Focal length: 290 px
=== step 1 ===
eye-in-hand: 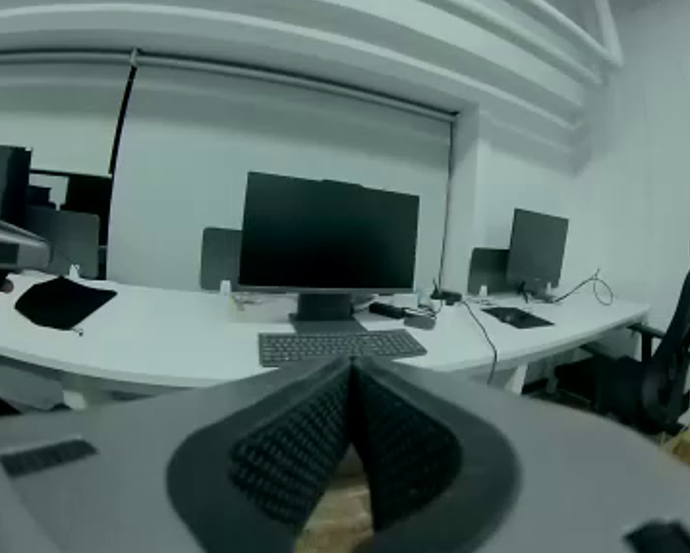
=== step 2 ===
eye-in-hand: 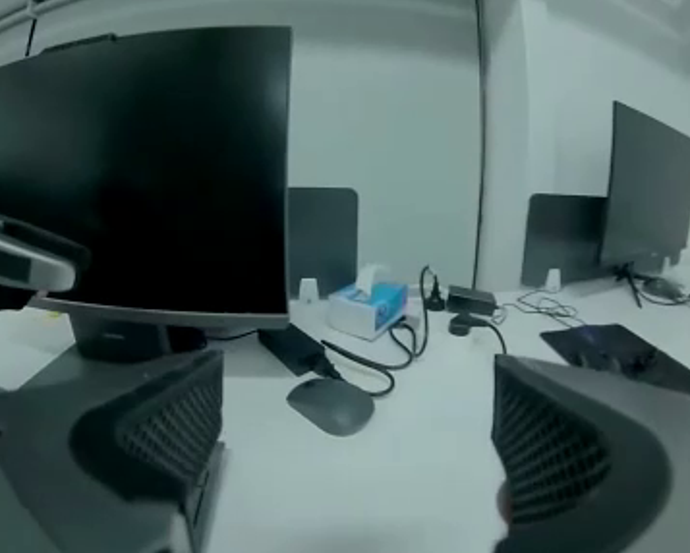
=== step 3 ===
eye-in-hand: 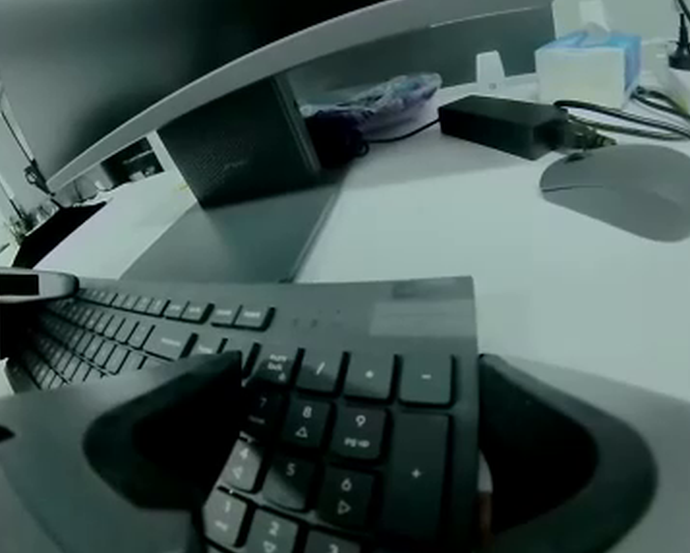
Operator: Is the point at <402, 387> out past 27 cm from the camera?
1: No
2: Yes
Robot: 1
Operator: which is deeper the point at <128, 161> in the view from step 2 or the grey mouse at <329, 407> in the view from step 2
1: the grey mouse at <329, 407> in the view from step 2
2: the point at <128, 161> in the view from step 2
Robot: 1
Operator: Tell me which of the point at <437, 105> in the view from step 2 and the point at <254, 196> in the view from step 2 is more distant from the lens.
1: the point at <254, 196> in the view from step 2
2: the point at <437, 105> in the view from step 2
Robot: 2
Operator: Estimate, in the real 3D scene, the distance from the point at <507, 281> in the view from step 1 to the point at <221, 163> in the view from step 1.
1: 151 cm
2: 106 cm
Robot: 1
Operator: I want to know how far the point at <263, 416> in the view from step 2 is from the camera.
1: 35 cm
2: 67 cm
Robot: 1
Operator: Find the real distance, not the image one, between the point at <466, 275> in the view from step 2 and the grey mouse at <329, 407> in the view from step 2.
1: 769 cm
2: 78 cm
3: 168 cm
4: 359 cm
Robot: 2
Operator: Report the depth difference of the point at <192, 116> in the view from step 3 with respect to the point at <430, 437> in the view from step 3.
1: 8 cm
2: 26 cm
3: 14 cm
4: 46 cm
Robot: 3
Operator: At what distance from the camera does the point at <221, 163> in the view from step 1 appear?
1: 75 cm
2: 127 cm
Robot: 2
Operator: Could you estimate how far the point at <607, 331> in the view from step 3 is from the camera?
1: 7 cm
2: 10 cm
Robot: 2
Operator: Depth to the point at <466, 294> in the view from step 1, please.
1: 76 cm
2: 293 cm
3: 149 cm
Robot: 3
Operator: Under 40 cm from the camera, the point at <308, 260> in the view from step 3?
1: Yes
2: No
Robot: 1
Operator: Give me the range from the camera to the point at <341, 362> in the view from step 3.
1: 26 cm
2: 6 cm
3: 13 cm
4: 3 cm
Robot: 3
